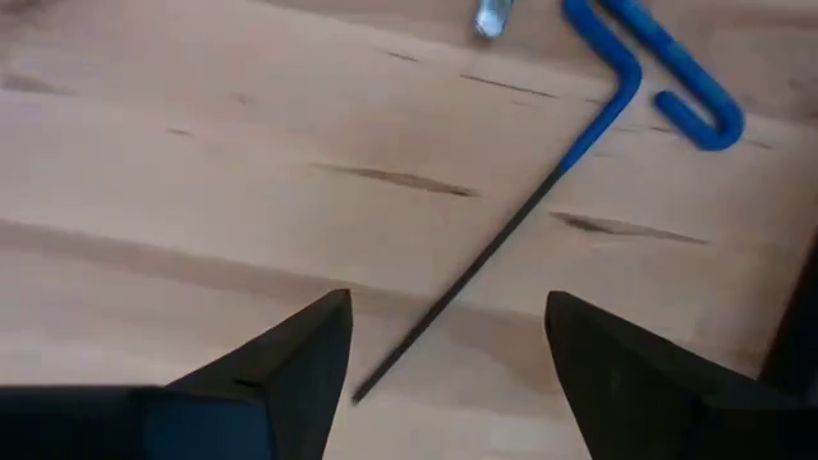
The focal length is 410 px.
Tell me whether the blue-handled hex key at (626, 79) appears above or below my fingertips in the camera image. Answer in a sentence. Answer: The blue-handled hex key at (626, 79) appears above the fingertips in the camera image.
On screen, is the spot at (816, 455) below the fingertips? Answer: Yes.
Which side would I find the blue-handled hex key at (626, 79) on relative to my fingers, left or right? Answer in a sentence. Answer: With respect to the fingers, the blue-handled hex key at (626, 79) is located on the right.
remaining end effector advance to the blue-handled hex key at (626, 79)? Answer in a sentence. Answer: Looking down the gripper's axis, the fingertips are behind the blue-handled hex key at (626, 79) by 5.4 cm.
